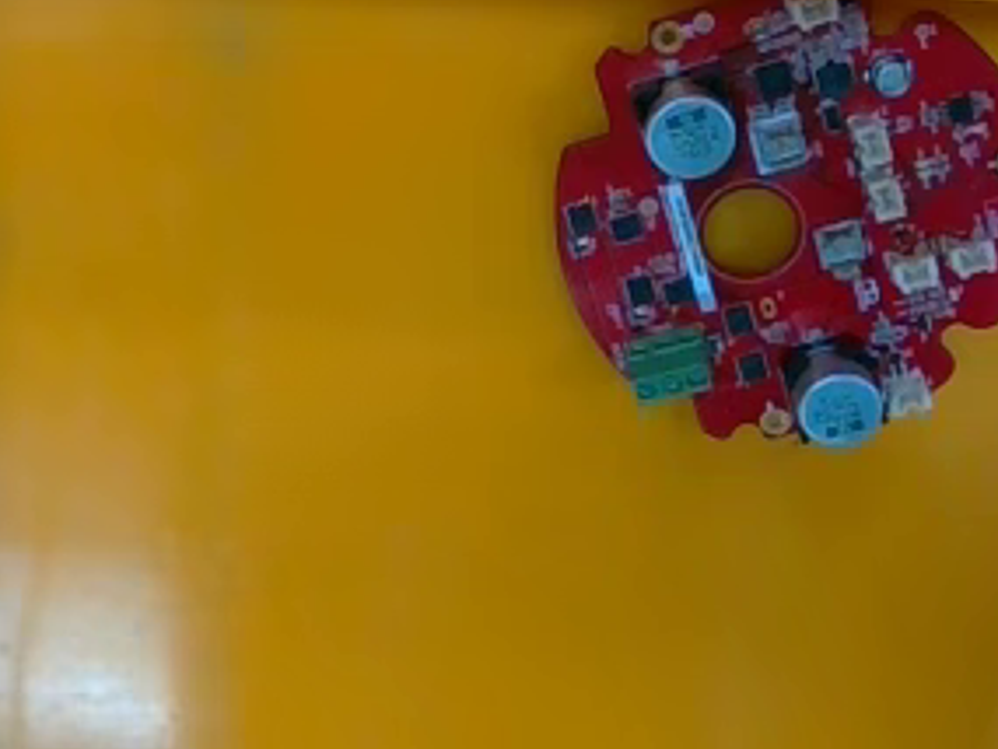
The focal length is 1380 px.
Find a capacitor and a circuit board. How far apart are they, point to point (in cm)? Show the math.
Capacitor: at (684, 127), depth ≈ 24.6 cm
Circuit board: at (905, 187), depth ≈ 26.1 cm
Difference across the image ≈ 4.6 cm
Depth difference = 26.1 - 24.6 = 1.5 cm
Straight-line distance = √(difference across the image² + depth difference²) = √(4.6² + 1.5²) = 4.8 cm
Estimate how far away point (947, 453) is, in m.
0.29
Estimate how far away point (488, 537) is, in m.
0.30
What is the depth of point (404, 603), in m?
0.30
